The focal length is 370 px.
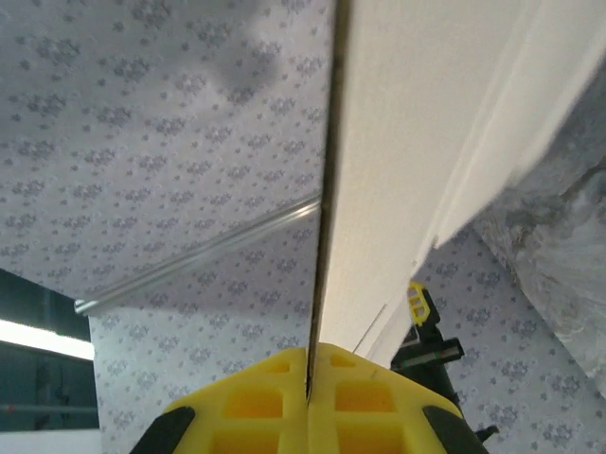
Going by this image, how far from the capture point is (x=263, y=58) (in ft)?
1.938

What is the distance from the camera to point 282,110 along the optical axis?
69.1 cm

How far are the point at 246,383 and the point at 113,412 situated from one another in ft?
3.017

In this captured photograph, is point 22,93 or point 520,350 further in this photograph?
point 520,350

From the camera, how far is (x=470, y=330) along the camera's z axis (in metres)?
0.753

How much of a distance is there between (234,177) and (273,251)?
226mm

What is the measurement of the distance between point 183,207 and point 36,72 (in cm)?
36.6

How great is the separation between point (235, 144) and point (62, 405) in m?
2.588

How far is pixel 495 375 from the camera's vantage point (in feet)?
2.321

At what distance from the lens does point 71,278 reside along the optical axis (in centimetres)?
84.4

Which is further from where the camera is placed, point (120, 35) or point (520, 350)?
point (520, 350)

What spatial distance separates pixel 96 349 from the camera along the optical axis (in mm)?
881

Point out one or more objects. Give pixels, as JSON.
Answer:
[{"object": "cream panel", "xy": [408, 143]}]

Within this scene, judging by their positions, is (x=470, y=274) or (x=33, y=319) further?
(x=33, y=319)

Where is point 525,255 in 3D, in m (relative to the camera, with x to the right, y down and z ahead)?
(0.409, 0.052, 0.677)

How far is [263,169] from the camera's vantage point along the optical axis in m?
0.803

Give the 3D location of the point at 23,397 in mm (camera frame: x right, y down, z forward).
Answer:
(-1689, 1025, 2201)

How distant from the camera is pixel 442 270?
2.700ft
